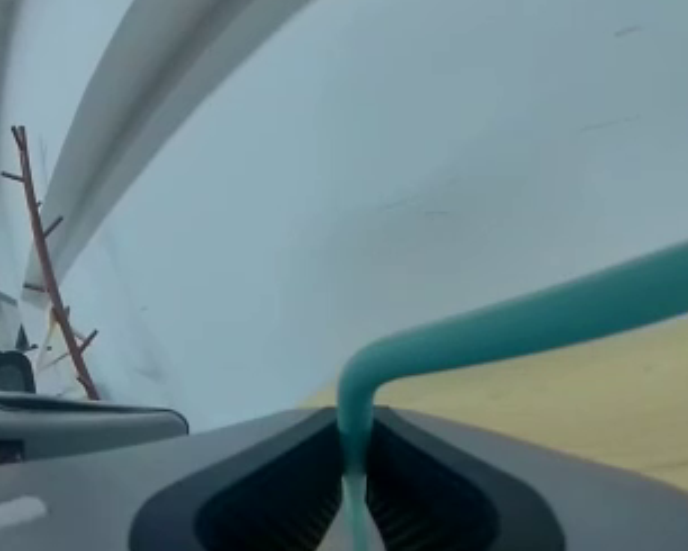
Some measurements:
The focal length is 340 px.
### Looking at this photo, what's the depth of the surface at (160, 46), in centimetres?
approximately 55.5 cm

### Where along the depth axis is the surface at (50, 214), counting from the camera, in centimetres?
approximately 107.3 cm

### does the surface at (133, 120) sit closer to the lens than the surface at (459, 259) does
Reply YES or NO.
NO

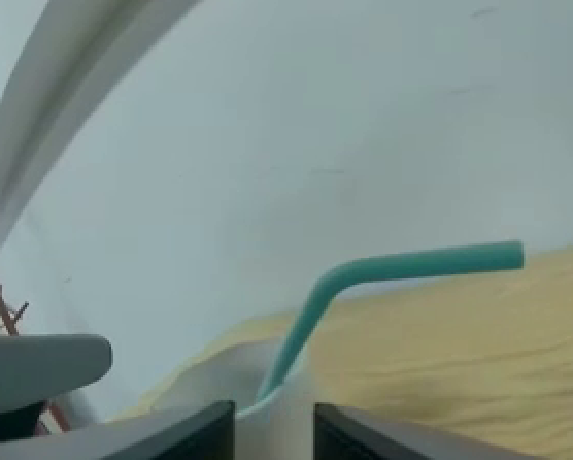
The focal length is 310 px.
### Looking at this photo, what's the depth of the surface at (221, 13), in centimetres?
approximately 46.4 cm

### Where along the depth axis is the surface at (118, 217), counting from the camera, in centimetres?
approximately 69.3 cm

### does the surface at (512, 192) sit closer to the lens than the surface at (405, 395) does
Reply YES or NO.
NO

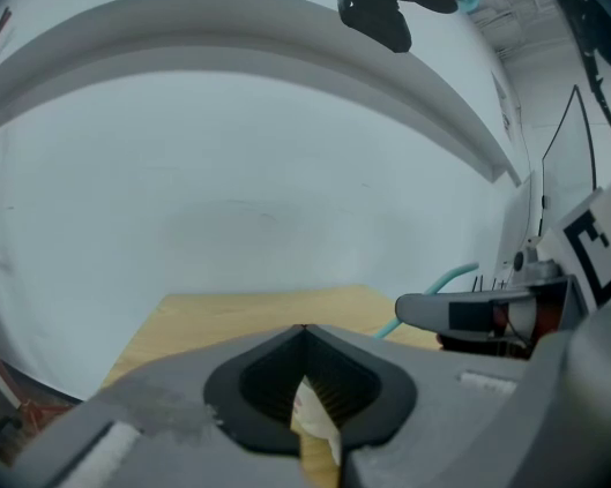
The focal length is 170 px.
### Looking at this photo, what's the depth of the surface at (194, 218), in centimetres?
approximately 35.5 cm

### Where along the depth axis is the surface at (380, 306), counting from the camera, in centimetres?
approximately 42.3 cm

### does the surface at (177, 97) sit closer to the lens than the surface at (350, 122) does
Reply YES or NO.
YES

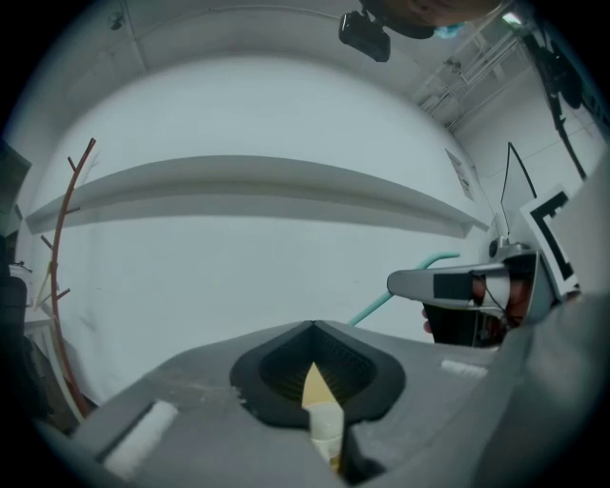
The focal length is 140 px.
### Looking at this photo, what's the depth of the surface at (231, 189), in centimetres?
approximately 51.2 cm

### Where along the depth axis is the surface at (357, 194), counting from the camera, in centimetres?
approximately 64.7 cm

